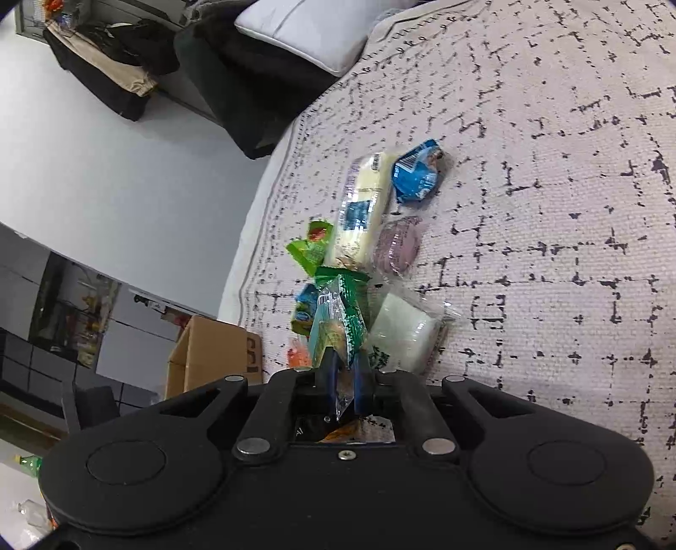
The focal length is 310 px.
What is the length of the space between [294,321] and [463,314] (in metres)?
0.148

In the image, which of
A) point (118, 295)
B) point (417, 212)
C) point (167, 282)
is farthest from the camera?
point (118, 295)

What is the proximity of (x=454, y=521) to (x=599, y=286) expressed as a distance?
0.468 feet

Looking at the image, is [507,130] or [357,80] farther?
[357,80]

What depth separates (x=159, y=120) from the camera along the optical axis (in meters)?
1.235

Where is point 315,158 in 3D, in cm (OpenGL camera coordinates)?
(-4.6, 17.8, -44.7)

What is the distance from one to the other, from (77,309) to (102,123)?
6.647 feet

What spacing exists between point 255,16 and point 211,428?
693mm

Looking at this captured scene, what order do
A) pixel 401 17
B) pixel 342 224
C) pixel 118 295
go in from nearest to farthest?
pixel 342 224 < pixel 401 17 < pixel 118 295

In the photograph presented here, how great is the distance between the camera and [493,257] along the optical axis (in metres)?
0.175

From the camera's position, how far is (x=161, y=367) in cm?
229.3

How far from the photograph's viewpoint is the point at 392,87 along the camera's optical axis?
1.154 ft

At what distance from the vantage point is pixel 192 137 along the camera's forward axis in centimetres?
135.6

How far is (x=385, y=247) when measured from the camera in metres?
0.238

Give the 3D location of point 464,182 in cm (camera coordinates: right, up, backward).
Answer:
(8.6, 7.1, -21.4)

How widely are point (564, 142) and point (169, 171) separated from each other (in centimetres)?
157.7

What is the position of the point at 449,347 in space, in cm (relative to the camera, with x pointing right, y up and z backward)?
(6.2, -4.2, -18.1)

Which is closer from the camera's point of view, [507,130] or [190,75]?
[507,130]

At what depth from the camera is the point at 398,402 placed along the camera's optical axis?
82mm

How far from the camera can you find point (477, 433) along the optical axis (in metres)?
0.062

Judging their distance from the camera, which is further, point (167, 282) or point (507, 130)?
point (167, 282)

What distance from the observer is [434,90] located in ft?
0.926

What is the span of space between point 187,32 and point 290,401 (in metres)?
0.734
